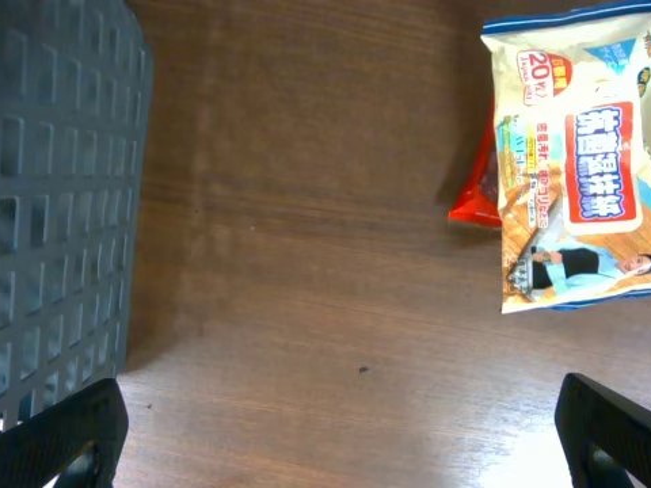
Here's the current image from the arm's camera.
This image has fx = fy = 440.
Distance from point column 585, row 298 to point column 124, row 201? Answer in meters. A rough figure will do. 0.36
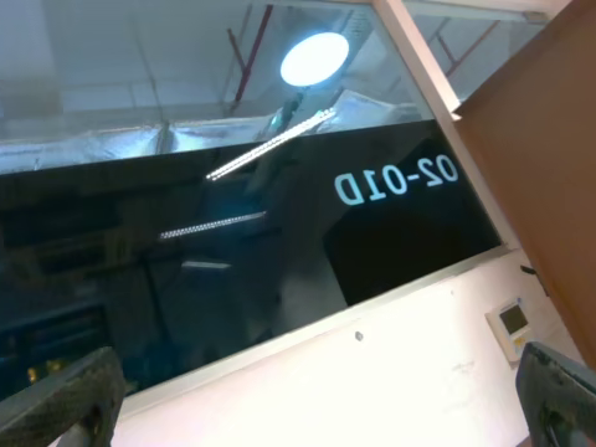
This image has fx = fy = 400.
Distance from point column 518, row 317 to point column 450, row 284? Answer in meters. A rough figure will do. 0.20
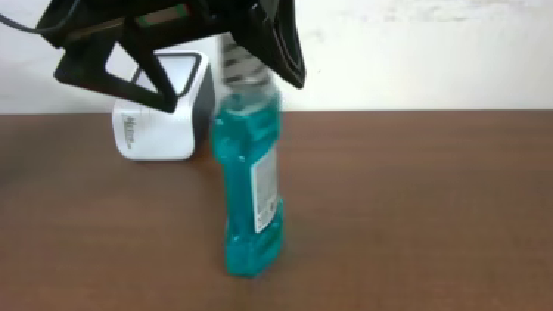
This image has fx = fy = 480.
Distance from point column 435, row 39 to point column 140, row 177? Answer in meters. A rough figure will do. 0.38
